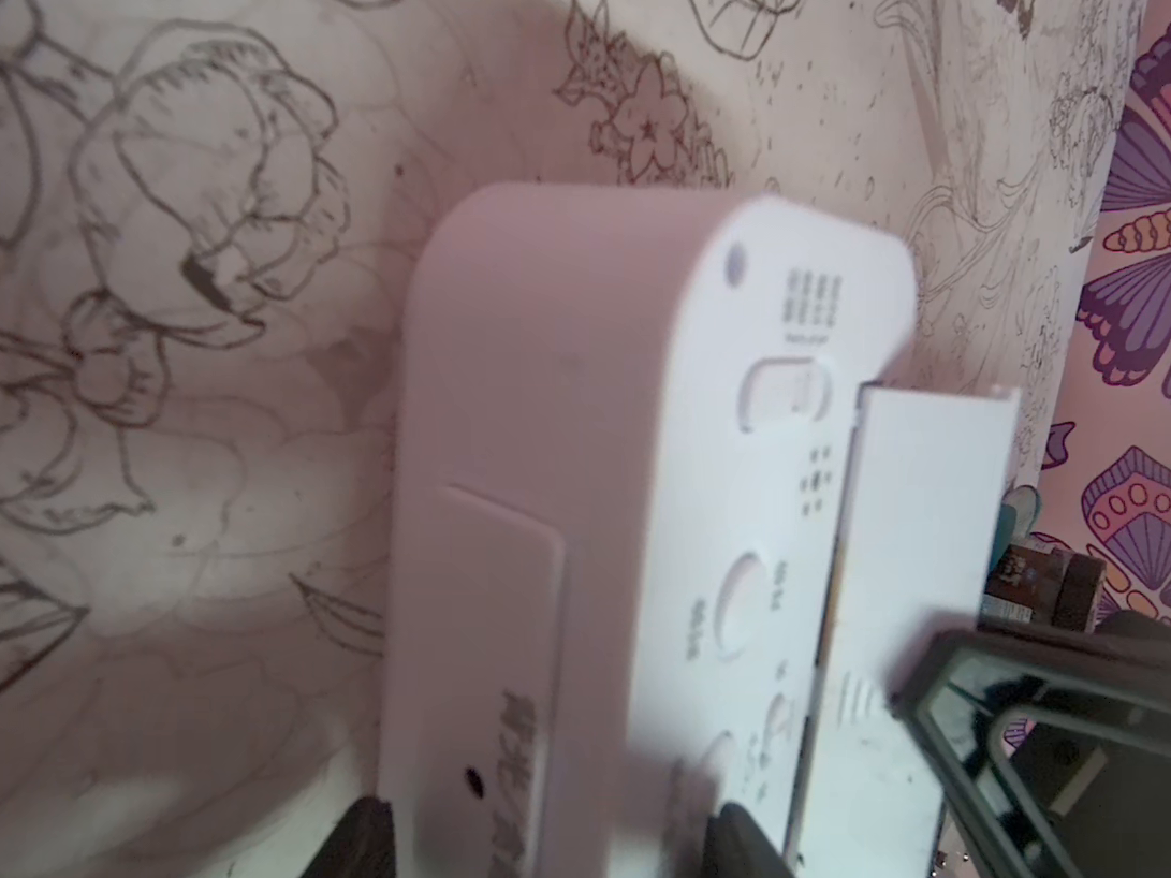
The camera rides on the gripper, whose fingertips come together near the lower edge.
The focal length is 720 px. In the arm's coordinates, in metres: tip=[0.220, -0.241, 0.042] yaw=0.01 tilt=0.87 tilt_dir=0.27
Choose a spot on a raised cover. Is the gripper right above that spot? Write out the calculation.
Raised cover: at (912, 526)
Going straight down, the gripper lands at: (553, 844)
Gap right in the image ≈ 0.061 m
Gap up in the image ≈ 0.029 m
Image right, in the arm's axes = (cos(yaw), sin(yaw)) = (cos(0.01), sin(0.01)) = (1.000, 0.010)
Image up, in the arm's axes = (-sin(yaw), cos(yaw)) = (-0.010, 1.000)
Move = gap right × image right + gap up × image up = 0.061 × (1.000, 0.010) + 0.029 × (-0.010, 1.000) = (0.061, 0.030) m
New position = tip + move = (0.220, -0.241) + (0.061, 0.030) = (0.281, -0.211) m
Length of the move = √(0.061² + 0.030²) = 0.068 m
Lined up (within 0.02 m)? 0.068 ≥ 0.02, so no
